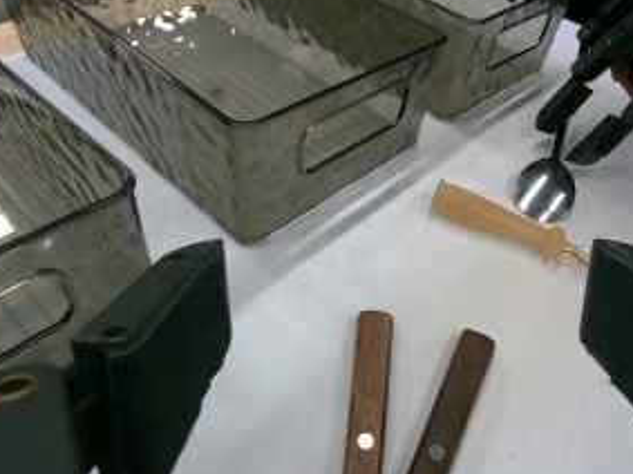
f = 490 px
1. the depth at point (112,144) (millimetres)?
308mm
2. Check: point (77,119) nearer than 100mm to camera?
no
3. Is point (320,468) more distant from the camera than 500mm?
no
